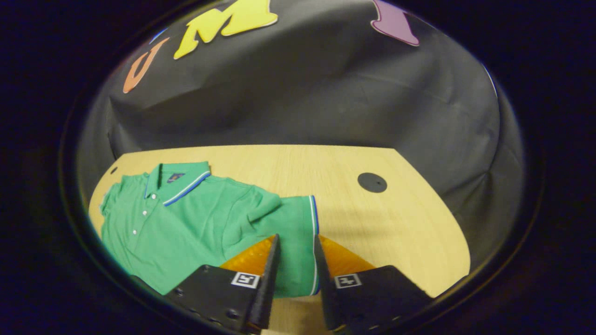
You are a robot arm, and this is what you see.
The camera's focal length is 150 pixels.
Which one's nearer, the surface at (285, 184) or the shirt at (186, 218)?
the shirt at (186, 218)
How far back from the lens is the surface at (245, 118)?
roughly 337 millimetres
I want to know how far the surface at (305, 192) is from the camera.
roughly 213 millimetres
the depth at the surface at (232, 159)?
roughly 287 millimetres
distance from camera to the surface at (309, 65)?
roughly 236 millimetres
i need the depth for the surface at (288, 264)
roughly 119 millimetres
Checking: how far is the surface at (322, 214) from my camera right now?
roughly 179 millimetres
